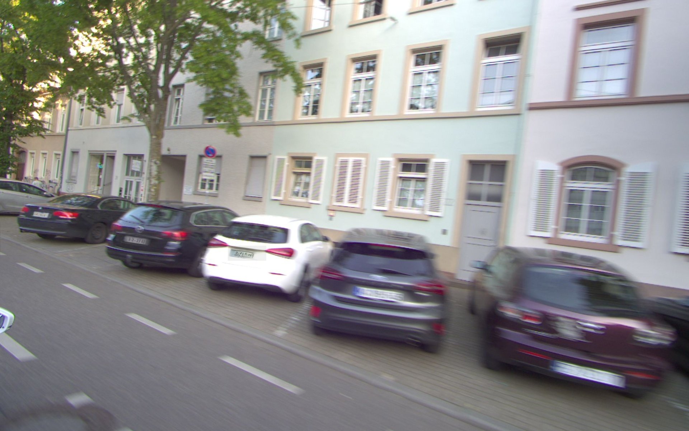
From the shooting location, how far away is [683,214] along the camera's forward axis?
7480 millimetres

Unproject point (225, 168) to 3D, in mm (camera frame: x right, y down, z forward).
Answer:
(-5087, -2302, 14988)

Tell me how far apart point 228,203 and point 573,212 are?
1223 cm

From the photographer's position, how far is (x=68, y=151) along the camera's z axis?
23085mm

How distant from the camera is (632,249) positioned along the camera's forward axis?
7.97 metres

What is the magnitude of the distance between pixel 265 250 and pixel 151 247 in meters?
2.47

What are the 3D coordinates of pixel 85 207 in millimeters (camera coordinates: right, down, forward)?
(-7246, -478, 9858)

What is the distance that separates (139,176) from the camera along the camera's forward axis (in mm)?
18746

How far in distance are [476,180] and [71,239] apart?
12.0 m

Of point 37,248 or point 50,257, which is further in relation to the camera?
point 37,248

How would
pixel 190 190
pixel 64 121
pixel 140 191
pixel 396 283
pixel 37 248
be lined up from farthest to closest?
pixel 64 121
pixel 140 191
pixel 190 190
pixel 37 248
pixel 396 283

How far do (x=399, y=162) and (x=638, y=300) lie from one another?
26.0ft

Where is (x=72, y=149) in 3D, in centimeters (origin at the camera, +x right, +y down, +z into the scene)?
(-1763, -470, 2280)

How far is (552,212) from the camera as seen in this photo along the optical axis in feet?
28.8

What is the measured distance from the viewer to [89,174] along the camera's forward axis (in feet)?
71.2

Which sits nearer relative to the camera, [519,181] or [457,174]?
[519,181]

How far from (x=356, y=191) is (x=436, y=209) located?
9.11 feet

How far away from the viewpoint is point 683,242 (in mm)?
7457

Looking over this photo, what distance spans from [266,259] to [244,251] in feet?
1.29

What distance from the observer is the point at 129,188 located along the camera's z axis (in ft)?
63.5

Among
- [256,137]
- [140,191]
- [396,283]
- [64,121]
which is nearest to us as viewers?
[396,283]

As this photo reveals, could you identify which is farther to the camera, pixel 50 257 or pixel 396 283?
pixel 50 257

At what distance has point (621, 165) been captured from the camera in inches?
321
